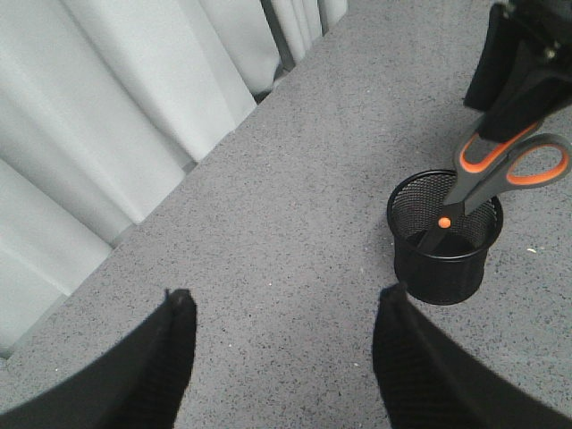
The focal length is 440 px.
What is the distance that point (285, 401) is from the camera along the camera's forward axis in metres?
0.389

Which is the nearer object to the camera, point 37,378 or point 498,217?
point 498,217

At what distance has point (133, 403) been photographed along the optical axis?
2.77 inches

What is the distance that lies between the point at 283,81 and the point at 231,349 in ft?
1.297

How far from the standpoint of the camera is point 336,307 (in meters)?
0.431

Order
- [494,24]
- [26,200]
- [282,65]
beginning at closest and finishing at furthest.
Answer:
[494,24], [26,200], [282,65]

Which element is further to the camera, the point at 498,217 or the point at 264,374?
the point at 264,374

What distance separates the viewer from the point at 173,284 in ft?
1.596

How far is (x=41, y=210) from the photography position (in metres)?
0.439

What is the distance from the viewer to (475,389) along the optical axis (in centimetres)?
7.2

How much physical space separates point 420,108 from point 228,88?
0.249 meters

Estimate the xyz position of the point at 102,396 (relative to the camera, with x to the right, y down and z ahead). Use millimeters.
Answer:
(-28, 30, 67)

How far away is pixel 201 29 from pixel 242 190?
0.191 meters

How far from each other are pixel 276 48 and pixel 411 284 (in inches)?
17.18

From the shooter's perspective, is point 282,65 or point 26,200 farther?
point 282,65

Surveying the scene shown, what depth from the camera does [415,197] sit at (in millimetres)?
402

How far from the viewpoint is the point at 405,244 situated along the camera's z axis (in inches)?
13.82

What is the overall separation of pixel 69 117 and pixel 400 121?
378 mm

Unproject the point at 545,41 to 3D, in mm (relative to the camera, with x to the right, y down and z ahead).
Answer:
(144, -86, 247)

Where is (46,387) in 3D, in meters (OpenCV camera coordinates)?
(-0.240, 0.191, 0.445)

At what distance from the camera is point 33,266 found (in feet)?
1.488

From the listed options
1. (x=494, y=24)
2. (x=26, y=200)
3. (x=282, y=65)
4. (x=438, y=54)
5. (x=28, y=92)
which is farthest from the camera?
(x=282, y=65)

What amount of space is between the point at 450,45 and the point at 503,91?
0.385 m
